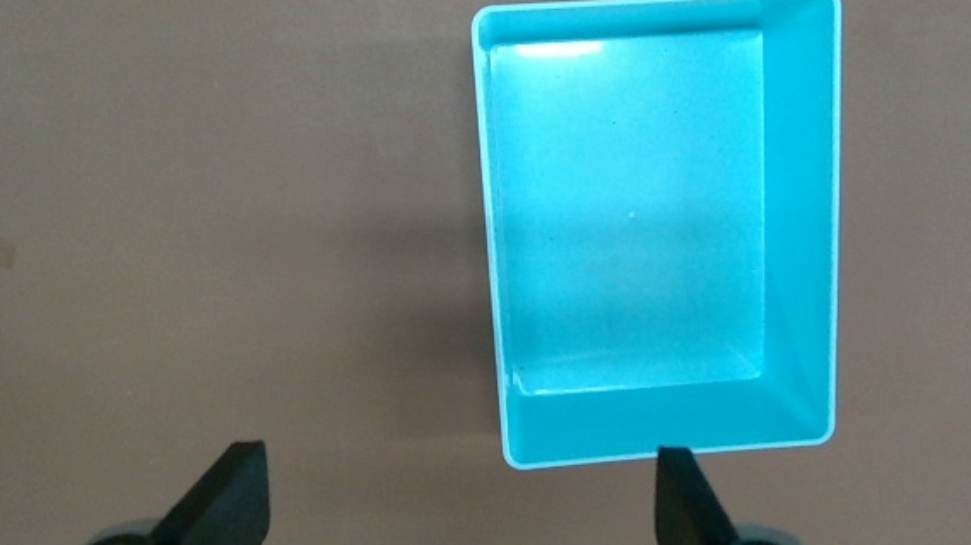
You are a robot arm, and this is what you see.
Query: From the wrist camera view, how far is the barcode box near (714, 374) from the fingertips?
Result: no barcode box in this image
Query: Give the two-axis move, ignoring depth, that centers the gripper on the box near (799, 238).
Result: right: 232 millimetres / up: 9 millimetres
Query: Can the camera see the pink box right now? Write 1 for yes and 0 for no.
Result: 0
